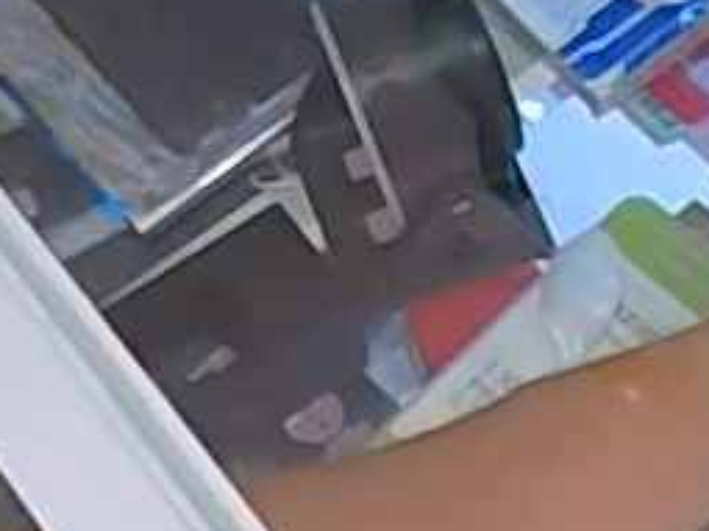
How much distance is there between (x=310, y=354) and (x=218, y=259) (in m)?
0.051

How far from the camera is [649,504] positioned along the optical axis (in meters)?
0.432

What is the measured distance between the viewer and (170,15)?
0.716m

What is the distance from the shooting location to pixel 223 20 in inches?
27.90

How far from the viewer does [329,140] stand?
0.662m

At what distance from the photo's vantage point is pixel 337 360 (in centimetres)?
59.7

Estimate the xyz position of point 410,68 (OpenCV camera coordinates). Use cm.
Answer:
(2.0, -7.0, 56.2)

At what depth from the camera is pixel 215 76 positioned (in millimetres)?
695

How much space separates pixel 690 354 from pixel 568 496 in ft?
0.169

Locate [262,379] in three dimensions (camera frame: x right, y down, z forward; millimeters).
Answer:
(-34, 42, 587)

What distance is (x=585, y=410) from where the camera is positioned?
42.8 cm

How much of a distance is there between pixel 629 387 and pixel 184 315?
196mm

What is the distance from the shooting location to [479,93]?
1.874 ft

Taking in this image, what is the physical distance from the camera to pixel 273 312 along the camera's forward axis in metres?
0.586

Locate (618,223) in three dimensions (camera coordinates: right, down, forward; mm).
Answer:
(106, -17, 633)

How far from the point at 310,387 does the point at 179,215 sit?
0.340 ft
